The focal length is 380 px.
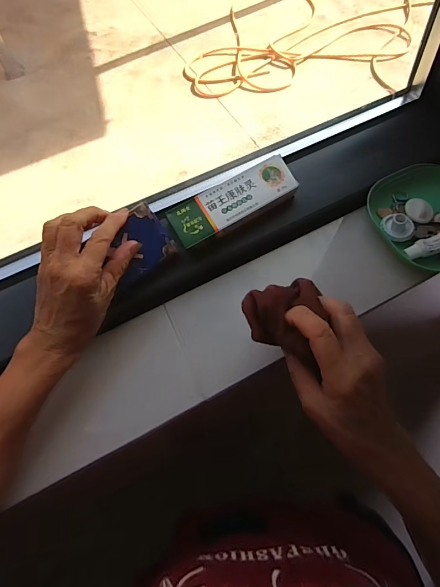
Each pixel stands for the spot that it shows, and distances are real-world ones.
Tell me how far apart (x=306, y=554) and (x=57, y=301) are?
29.7cm

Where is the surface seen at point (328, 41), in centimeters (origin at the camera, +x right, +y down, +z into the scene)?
(72.6, -171.0, 224.9)

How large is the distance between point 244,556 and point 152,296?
0.240 m

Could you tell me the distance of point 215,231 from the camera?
1.264 ft

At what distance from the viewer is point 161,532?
1.635 ft

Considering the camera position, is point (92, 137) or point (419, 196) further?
point (92, 137)

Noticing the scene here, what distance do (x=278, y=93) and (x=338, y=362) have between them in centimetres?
233.5

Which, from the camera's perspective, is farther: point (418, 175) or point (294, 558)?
point (418, 175)

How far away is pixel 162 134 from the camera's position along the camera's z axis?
7.049 ft

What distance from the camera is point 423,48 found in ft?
1.301

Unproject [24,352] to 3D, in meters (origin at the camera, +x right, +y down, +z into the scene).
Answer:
(-0.167, 0.044, 0.349)

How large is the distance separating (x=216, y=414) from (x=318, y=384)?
264 millimetres

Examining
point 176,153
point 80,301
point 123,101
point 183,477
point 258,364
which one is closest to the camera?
point 80,301

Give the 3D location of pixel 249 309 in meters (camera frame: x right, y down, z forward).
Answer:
(0.025, 0.009, 0.326)

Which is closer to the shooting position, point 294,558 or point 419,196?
point 294,558

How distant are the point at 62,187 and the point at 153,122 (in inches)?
25.93

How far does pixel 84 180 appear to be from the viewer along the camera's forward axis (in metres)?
2.092

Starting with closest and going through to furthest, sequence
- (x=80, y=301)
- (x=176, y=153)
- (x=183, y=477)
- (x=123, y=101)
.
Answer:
(x=80, y=301)
(x=183, y=477)
(x=176, y=153)
(x=123, y=101)

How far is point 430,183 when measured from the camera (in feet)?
1.374

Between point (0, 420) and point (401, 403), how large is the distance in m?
1.623

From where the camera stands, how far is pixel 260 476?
53.3cm

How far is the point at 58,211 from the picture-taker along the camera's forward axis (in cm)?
203.2

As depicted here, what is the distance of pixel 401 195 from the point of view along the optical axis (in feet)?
1.420
